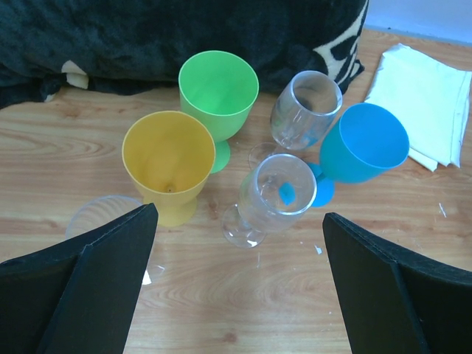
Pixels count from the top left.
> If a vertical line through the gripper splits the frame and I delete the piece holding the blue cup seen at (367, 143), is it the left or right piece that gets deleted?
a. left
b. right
b. right
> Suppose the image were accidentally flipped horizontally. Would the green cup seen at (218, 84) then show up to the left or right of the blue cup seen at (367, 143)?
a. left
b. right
b. right
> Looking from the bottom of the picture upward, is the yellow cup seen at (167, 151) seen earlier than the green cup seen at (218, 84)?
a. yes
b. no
a. yes
